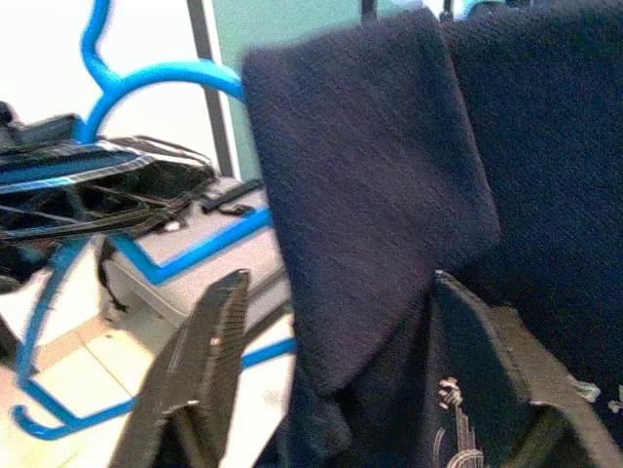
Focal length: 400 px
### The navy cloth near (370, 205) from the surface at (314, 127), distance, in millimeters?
24 mm.

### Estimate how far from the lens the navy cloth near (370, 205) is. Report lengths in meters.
0.100 m.

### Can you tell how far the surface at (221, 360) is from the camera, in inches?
3.2 in.

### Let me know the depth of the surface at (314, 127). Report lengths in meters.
0.096 m.

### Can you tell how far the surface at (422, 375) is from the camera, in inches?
4.6 in.

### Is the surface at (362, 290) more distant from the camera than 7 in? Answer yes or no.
No.

